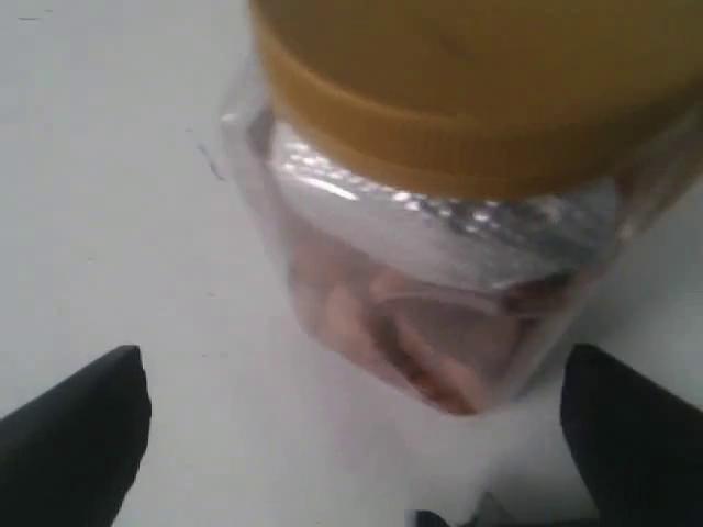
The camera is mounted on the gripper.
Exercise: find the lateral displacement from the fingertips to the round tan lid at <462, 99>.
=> 0.014 metres to the right
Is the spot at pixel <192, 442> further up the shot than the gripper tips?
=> no
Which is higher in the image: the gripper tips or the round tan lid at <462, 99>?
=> the round tan lid at <462, 99>
